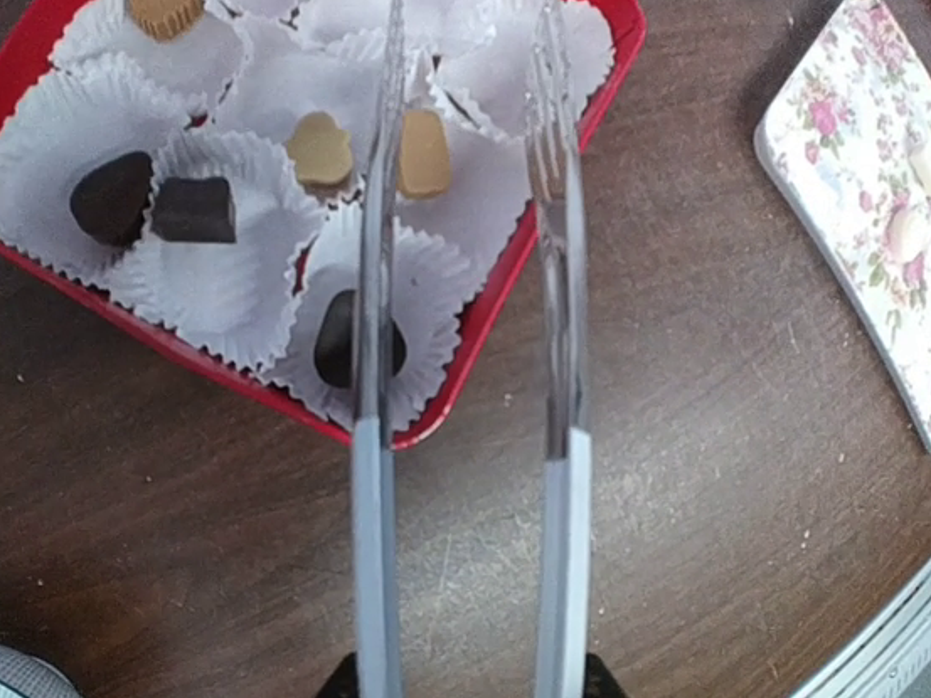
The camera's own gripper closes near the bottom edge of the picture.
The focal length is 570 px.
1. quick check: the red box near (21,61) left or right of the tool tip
Left, no doubt.
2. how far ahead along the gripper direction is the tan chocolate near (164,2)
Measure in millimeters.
Roughly 134 mm.
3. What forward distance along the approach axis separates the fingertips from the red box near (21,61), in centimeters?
That'd be 9 cm.
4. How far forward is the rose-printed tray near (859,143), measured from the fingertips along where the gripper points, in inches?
10 in.
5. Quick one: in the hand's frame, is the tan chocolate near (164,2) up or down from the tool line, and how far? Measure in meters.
Move the gripper 0.15 m up.
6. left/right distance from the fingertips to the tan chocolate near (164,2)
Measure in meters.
I'd say 0.11 m left.
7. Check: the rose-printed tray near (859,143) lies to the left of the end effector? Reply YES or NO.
NO
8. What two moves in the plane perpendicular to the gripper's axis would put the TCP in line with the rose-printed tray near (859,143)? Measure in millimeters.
Shift 239 mm right and 114 mm up.
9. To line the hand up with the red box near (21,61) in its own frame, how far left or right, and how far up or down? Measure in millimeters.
You'd move 147 mm left and 133 mm up.
